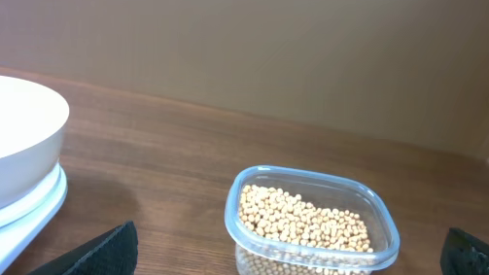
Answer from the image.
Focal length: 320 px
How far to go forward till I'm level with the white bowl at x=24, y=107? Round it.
About 23 centimeters along the axis.

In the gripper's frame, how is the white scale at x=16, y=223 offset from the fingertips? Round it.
It's 23 centimeters to the left, 11 centimeters down and 13 centimeters forward.

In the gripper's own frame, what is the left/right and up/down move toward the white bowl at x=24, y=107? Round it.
The in-plane displacement from the gripper axis to the white bowl at x=24, y=107 amounts to 28 centimeters to the left and 4 centimeters down.

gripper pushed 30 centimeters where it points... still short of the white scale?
nope

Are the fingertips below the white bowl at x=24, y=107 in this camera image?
Yep.

